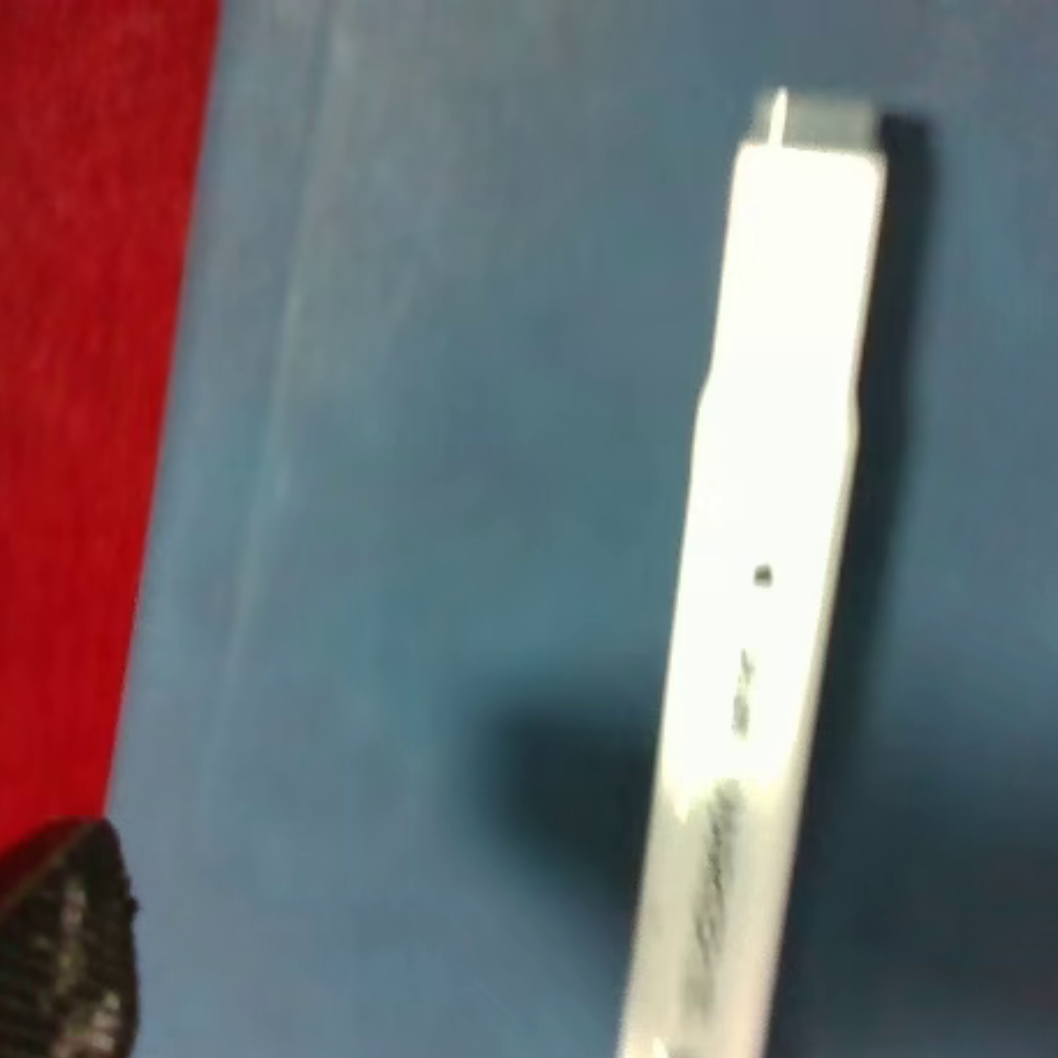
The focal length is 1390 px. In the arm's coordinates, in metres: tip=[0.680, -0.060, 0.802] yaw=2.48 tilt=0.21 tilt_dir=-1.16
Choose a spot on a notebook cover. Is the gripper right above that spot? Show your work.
Notebook cover: at (429, 464)
Where the gripper would land: (700, 769)
Offset right in the image ≈ -0.032 m
Offset up in the image ≈ 0.030 m
Image right, in the arm's axes = (cos(yaw), sin(yaw)) = (cos(2.48), sin(2.48)) = (-0.789, 0.614)
Image up, in the arm's axes = (-sin(yaw), cos(yaw)) = (-0.614, -0.789)
Move = offset right * image right + offset up * image up = -0.032 * (-0.789, 0.614) + 0.030 * (-0.614, -0.789) = (0.007, -0.043) m
New position = tip + move = (0.680, -0.060) + (0.007, -0.043) = (0.687, -0.103) m
Distance to move = sqrt(0.007^2 + (-0.043)^2) = 0.044 m
Lined up (within 0.02 m)? 0.044 >= 0.02, so no
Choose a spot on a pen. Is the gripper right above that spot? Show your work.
Pen: at (772, 603)
Where the gripper would land: (700, 769)
Offset right in the image ≈ 0.008 m
Offset up in the image ≈ 0.019 m
Image right, in the arm's axes = (cos(yaw), sin(yaw)) = (cos(2.48), sin(2.48)) = (-0.789, 0.614)
Image up, in the arm's axes = (-sin(yaw), cos(yaw)) = (-0.614, -0.789)
Move = offset right * image right + offset up * image up = 0.008 * (-0.789, 0.614) + 0.019 * (-0.614, -0.789) = (-0.018, -0.010) m
New position = tip + move = (0.680, -0.060) + (-0.018, -0.010) = (0.662, -0.070) m
Distance to move = sqrt((-0.018)^2 + (-0.010)^2) = 0.021 m
Lined up (within 0.02 m)? 0.021 >= 0.02, so no
